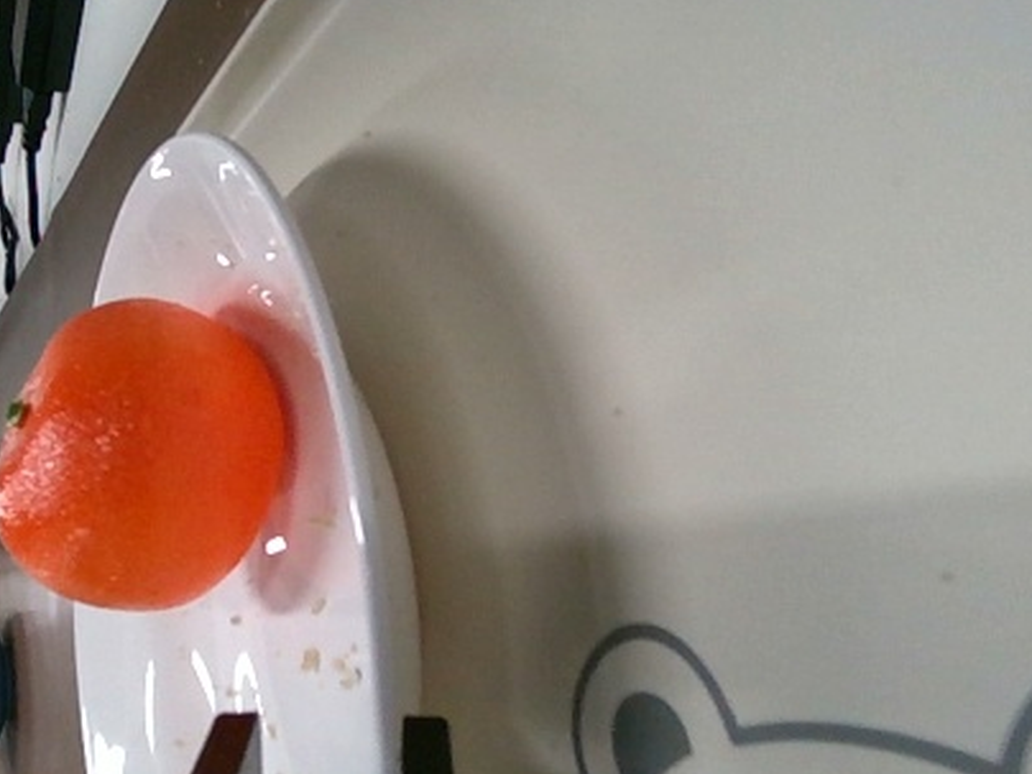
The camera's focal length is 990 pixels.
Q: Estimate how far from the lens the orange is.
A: ~0.210 meters
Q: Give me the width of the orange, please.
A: ~0.061 meters
